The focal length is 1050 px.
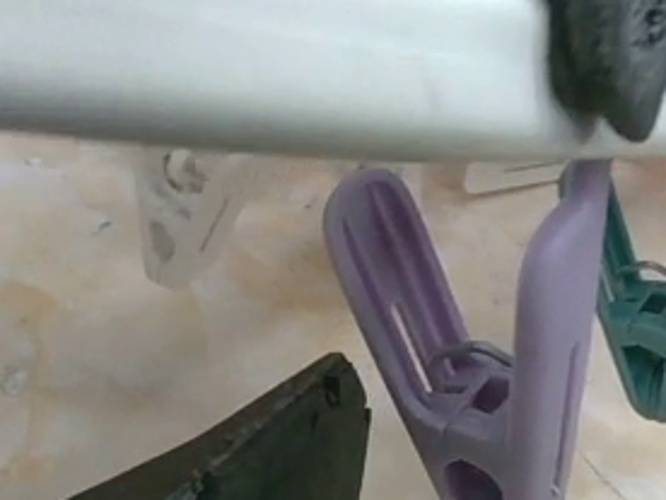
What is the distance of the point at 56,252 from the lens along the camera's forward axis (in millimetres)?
328

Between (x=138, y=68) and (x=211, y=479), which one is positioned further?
(x=211, y=479)

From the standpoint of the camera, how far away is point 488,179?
36.3 centimetres

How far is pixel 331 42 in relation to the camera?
56 mm

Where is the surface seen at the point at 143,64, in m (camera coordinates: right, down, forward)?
(-0.008, -0.009, 0.052)

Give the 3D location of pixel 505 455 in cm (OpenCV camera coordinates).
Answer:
(2.2, 2.6, 13.1)

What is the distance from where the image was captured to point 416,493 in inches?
10.92

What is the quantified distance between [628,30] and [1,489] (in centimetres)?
23.7

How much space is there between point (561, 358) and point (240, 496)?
0.039 metres

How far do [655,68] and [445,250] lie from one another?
26.7 centimetres

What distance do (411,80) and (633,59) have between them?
0.81 inches

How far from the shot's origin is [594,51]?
0.225 feet

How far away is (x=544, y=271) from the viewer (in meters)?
0.113

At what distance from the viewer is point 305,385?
0.445 feet

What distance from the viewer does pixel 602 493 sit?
27.9cm

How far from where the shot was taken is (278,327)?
313 mm

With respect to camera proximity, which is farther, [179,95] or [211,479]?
[211,479]

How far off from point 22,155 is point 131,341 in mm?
82

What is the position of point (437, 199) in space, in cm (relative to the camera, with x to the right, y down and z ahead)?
(3.6, -1.7, 35.6)

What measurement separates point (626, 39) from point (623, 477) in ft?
0.770
